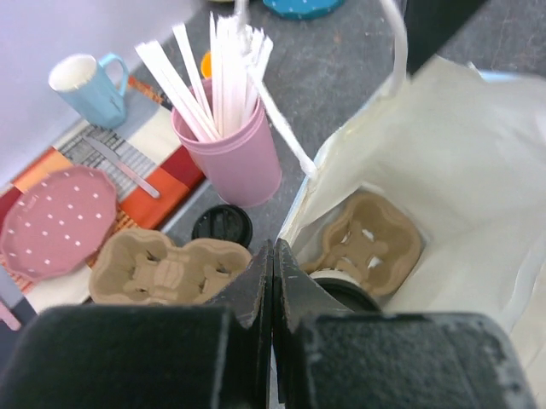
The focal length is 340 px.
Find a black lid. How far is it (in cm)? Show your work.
Location: (224, 221)
Endpoints: (197, 219), (252, 228)
Size in pixels = sqrt((252 - 197)^2 + (228 - 219)^2) = 56 px
True size: about 8.3 cm
Depth = focal length * true size / size in pixels = 340 * 8.3 / 56 = 50.4 cm
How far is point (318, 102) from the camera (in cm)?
56.6
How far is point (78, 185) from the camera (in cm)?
55.7
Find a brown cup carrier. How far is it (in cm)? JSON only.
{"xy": [363, 249], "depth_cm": 35.3}
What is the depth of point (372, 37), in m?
0.618
